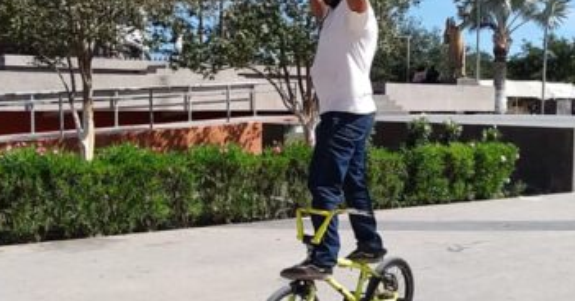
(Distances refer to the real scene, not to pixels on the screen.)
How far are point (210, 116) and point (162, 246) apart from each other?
14596 mm

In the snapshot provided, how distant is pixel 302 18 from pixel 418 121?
137 inches

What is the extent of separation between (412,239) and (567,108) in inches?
1768

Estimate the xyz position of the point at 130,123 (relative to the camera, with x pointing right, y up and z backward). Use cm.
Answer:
(-404, 69, -2226)

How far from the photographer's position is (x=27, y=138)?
1722 centimetres

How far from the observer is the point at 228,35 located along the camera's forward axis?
16416 mm

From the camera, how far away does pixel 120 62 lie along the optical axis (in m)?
29.7

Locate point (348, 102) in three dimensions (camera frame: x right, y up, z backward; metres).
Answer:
(0.32, 0.25, -4.39)

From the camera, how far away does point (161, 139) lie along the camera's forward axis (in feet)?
62.1

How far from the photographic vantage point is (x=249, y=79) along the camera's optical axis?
1010 inches

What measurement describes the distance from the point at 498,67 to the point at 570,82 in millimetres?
37077

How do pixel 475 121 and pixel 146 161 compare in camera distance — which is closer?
pixel 146 161

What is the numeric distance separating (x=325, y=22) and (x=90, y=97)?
12.2 meters

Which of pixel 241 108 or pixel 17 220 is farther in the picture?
pixel 241 108

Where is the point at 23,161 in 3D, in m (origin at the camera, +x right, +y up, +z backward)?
(-2.58, -0.11, -8.55)

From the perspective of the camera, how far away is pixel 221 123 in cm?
1949

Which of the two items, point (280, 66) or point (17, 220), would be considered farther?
point (280, 66)

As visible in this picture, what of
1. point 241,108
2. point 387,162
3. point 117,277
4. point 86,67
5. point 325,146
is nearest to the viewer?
point 325,146

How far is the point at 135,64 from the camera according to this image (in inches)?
1163

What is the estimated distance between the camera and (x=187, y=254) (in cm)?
788

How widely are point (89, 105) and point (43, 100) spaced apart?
3877 millimetres

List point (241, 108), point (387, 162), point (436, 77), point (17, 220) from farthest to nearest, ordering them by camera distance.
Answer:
1. point (436, 77)
2. point (241, 108)
3. point (387, 162)
4. point (17, 220)

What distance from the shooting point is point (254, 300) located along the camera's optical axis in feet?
19.8
